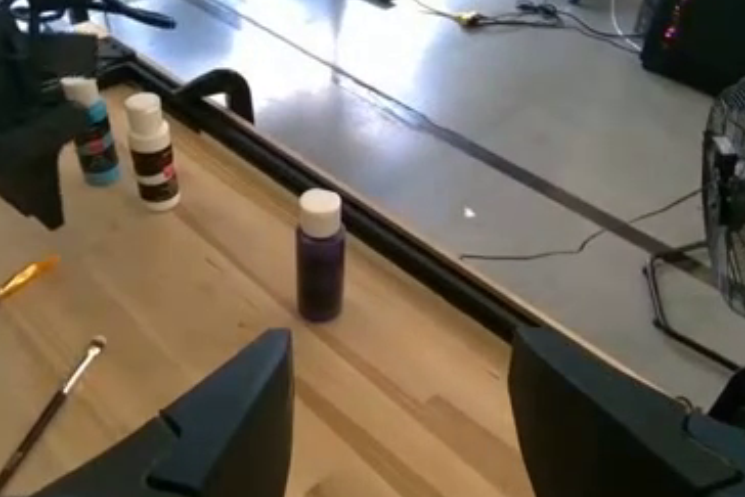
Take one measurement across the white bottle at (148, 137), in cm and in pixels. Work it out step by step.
Actual size: about 10.1 cm
Edge pixels: (141, 95), (161, 210)
Apparent size = sqrt((161 - 141)^2 + (210 - 95)^2) = 117 px
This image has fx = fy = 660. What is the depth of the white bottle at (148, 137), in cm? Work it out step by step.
Depth = focal length * actual size / apparent size = 660 * 10.1 / 117 = 57.0 cm
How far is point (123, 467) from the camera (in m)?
0.06
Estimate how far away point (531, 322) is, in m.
0.47
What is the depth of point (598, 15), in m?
3.19
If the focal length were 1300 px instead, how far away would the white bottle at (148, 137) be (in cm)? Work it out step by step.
Depth = focal length * actual size / apparent size = 1300 * 10.1 / 117 = 112.2 cm
